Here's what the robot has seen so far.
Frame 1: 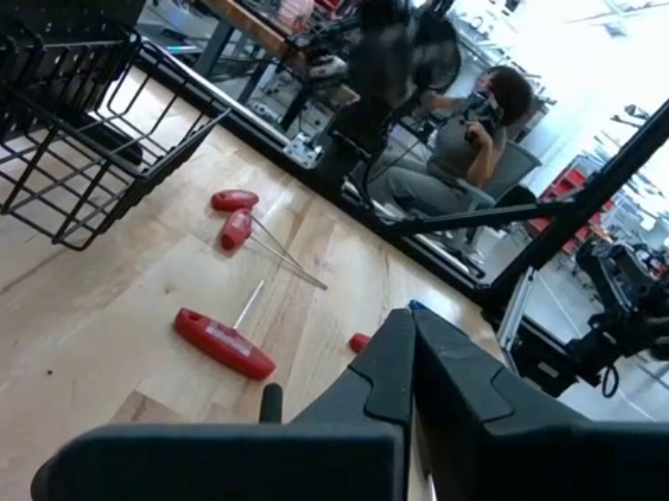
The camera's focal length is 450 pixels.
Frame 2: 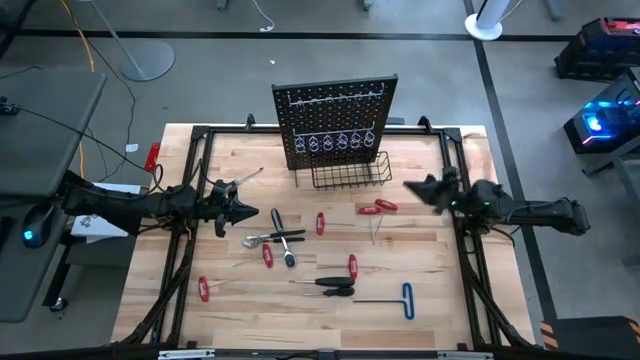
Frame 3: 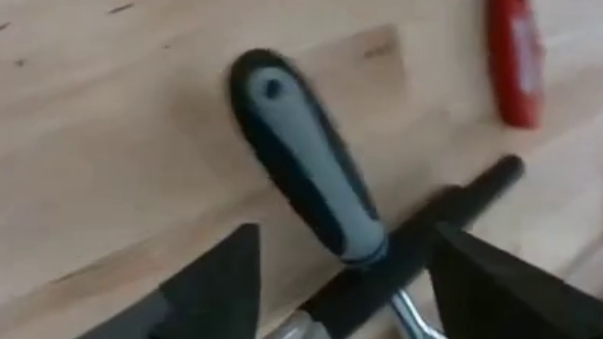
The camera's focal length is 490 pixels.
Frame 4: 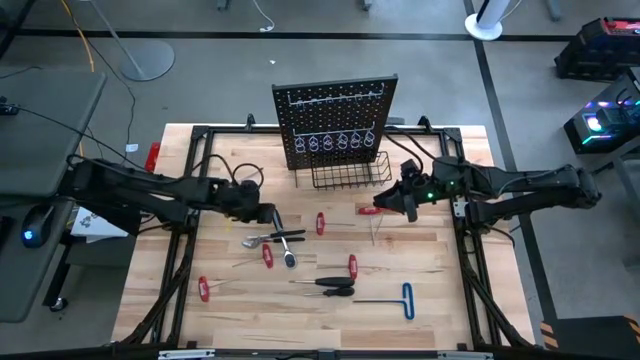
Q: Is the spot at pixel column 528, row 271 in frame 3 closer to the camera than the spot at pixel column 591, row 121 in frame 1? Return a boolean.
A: true
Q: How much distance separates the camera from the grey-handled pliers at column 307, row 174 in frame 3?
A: ~0.146 m
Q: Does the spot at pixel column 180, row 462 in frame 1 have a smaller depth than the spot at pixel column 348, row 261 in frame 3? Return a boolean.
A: true
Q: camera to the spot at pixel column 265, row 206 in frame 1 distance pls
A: ~0.577 m
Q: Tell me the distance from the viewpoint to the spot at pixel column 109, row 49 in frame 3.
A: ~0.153 m
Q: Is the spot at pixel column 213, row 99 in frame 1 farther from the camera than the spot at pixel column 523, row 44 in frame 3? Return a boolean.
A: true
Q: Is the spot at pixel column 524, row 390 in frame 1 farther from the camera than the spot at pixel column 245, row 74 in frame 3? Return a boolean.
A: false
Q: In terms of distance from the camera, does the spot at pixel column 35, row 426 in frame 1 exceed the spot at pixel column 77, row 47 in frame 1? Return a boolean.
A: false
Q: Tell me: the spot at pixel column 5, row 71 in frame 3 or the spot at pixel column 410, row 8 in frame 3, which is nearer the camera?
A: the spot at pixel column 5, row 71 in frame 3
